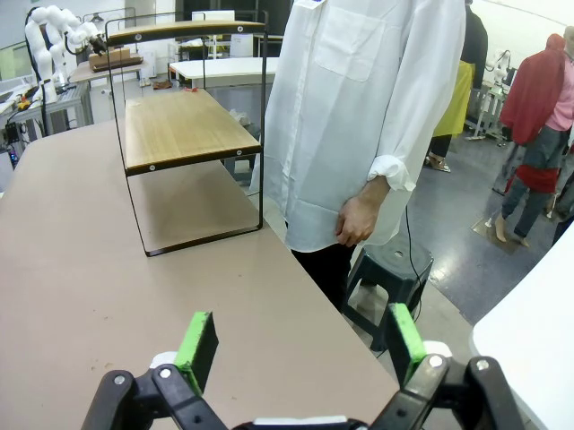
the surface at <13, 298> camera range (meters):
0.38
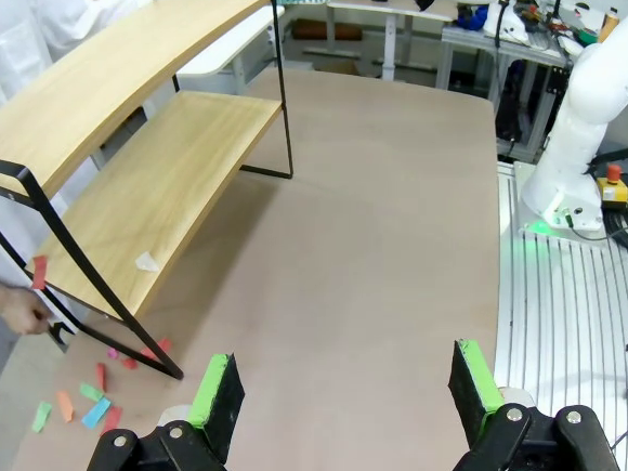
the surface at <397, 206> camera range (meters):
0.66
